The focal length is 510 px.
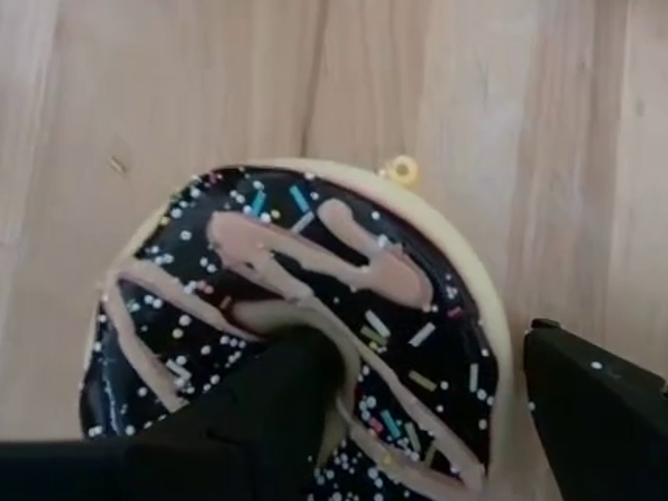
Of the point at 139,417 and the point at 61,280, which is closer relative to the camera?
the point at 139,417

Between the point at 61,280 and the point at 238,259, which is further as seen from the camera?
the point at 61,280

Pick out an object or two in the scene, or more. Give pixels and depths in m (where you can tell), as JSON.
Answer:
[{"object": "ring", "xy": [476, 358]}, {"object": "sprinkled chocolate-brown donut", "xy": [362, 316], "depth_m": 0.085}]

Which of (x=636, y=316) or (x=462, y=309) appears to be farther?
(x=636, y=316)

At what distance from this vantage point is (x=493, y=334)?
0.09 meters

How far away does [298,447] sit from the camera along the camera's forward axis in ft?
0.26

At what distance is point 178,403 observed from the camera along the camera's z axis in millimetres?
90

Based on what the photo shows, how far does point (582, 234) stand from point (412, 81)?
0.05 metres

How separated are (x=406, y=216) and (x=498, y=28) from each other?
58 mm

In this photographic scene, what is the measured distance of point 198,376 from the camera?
90 mm

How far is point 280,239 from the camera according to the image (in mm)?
87

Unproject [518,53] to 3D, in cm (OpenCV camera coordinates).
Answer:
(4.3, -4.5, 11.3)

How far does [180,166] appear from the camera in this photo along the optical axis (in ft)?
0.40

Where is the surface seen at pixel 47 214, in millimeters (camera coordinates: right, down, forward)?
(-68, -8, 126)

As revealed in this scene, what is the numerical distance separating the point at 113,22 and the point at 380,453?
4.58 inches

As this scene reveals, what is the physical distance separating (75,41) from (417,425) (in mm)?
119

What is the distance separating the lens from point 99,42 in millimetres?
127

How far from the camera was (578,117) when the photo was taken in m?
0.11
